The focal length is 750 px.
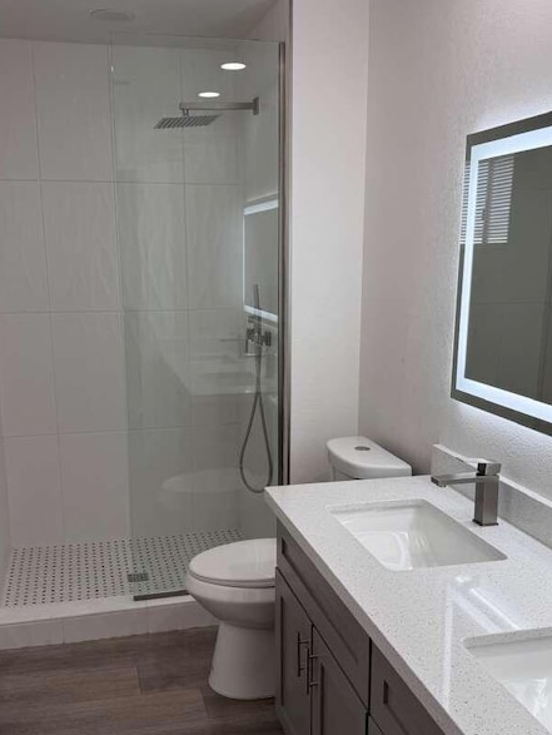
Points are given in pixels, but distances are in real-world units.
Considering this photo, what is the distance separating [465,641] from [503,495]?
0.76 metres

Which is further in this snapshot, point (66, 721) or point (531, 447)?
point (66, 721)

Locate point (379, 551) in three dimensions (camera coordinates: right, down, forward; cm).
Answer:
(31, 55, 222)

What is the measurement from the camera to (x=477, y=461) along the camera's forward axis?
83.5 inches

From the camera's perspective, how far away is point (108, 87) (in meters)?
3.73

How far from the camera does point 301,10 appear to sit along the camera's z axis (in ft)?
9.71

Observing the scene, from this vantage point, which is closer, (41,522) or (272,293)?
(272,293)

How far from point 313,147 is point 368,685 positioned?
2106mm

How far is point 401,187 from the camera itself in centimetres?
278

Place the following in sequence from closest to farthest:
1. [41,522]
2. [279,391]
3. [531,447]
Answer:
1. [531,447]
2. [279,391]
3. [41,522]

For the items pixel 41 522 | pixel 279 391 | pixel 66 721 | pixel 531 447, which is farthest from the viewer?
pixel 41 522

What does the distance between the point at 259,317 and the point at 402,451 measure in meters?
0.88

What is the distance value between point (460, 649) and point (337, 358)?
1835 mm

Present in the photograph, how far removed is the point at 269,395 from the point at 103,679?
1.34 meters

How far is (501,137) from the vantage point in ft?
7.02

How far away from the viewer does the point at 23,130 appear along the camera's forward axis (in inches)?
144

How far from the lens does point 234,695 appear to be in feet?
9.12

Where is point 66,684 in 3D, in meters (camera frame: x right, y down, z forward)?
(-0.82, 1.24, 2.88)

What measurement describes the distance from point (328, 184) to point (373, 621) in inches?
78.0

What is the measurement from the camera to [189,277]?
10.6 ft

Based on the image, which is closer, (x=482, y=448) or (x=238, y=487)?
(x=482, y=448)

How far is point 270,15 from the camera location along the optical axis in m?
3.21

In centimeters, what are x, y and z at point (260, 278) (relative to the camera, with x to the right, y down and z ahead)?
(-6, -38, 323)
